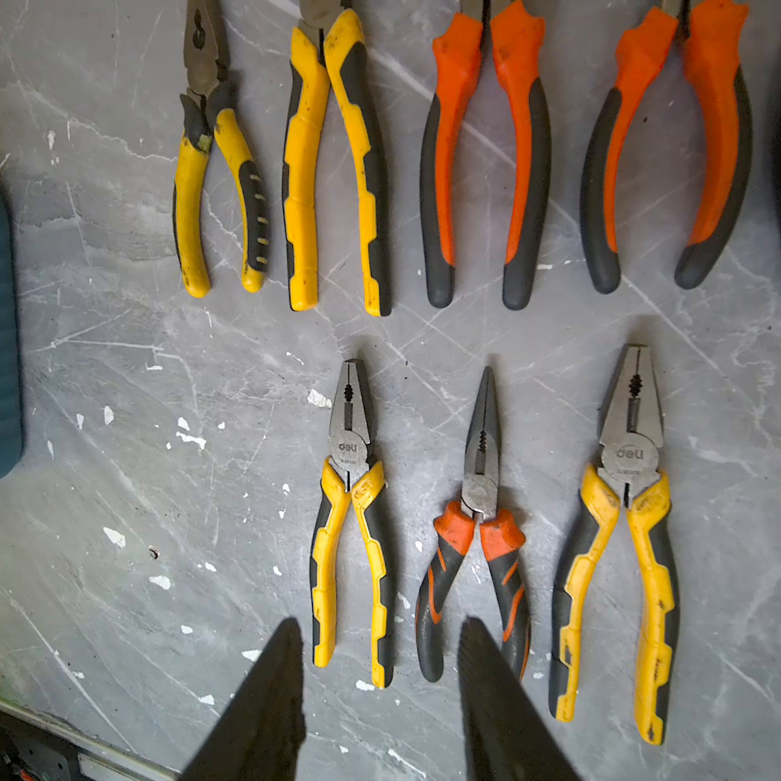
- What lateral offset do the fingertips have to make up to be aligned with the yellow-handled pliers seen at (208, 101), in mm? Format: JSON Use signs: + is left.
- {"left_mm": 86}
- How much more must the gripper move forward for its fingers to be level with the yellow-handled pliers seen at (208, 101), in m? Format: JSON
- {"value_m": 0.201}
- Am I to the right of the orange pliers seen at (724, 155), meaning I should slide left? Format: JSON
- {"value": false}
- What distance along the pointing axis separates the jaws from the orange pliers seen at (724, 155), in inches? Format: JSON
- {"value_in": 4.5}
